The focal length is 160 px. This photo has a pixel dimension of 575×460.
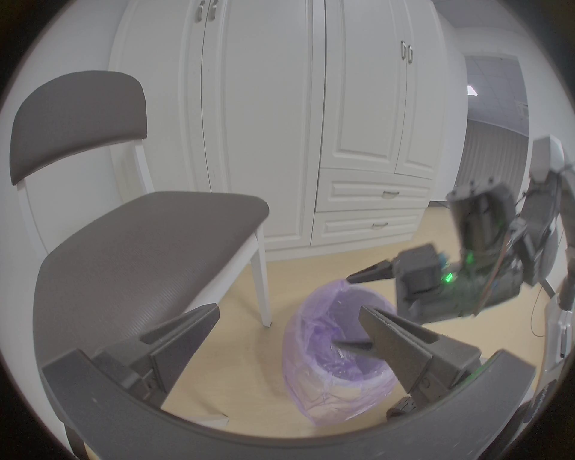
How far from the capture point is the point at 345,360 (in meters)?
0.25

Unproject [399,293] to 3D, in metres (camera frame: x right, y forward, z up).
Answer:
(0.113, 0.128, -0.063)

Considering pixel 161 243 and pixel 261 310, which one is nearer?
pixel 161 243

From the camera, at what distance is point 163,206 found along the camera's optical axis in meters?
0.24

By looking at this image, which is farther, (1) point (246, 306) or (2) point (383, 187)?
(2) point (383, 187)

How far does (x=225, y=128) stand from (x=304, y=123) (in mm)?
258

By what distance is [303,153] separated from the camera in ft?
1.69

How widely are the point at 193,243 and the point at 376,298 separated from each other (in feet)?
1.28

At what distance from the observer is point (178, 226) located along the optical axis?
0.18 metres

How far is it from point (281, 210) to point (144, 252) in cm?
51.4

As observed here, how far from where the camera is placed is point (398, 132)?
0.52 metres

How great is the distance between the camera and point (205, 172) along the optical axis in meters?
0.48

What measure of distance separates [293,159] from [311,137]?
0.336 ft

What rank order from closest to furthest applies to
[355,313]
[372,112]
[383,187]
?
[355,313] → [372,112] → [383,187]

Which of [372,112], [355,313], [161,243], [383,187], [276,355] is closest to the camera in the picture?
[161,243]

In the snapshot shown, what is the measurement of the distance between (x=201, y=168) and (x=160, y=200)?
251 mm

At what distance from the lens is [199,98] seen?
0.35 m

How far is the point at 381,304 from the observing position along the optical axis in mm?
311

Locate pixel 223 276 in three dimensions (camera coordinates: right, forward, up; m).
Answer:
(-0.083, 0.189, -0.060)

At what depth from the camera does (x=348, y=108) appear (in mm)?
448

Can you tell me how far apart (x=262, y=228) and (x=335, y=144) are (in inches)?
17.44

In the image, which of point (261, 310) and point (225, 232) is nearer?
point (225, 232)

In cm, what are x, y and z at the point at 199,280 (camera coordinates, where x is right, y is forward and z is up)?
(-7.7, 12.1, -4.4)
